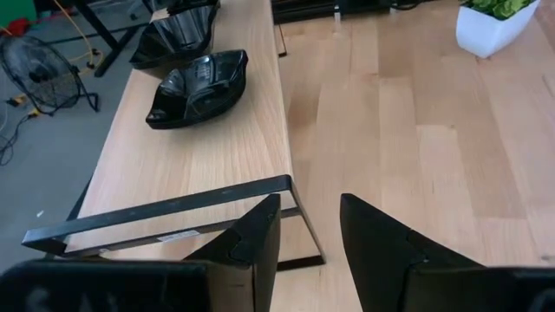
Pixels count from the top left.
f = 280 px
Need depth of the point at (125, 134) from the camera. 29.3 cm
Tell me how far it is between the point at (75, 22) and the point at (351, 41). 407.7 cm
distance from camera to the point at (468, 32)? 40.8 cm
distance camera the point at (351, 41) 52.3 cm
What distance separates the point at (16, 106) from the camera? 263.4 cm
